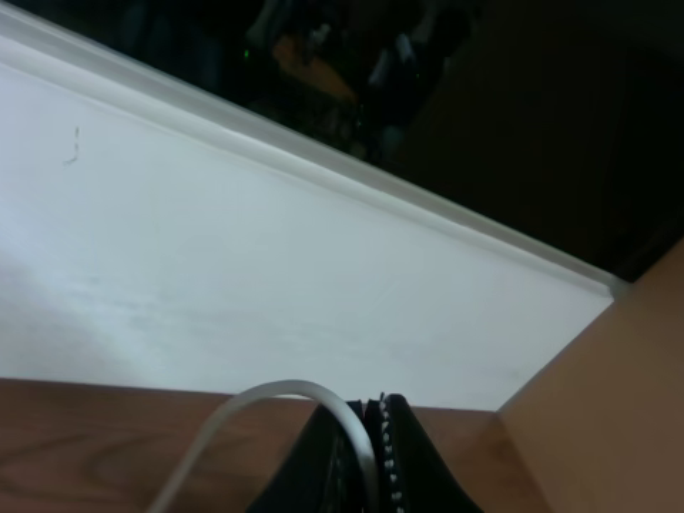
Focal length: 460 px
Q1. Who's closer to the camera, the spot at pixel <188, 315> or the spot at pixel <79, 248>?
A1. The closer one is the spot at pixel <79, 248>.

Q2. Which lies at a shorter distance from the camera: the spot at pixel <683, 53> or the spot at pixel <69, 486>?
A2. The spot at pixel <69, 486> is in front.

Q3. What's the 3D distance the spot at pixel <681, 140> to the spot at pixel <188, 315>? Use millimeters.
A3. They're about 840 mm apart.

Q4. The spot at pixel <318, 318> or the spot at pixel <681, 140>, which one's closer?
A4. The spot at pixel <318, 318> is closer.

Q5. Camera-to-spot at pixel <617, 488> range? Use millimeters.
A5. 778 mm or so.

